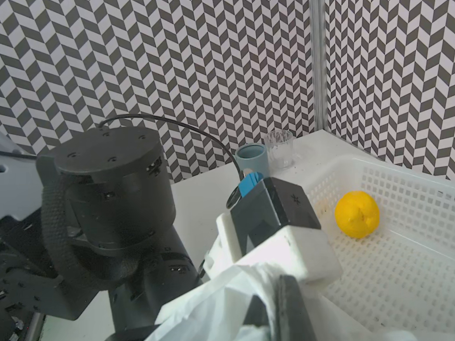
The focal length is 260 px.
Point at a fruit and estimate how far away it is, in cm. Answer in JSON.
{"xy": [357, 215], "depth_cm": 42.4}
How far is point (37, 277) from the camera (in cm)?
18.0
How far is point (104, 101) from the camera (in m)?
0.575
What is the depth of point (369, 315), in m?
0.337
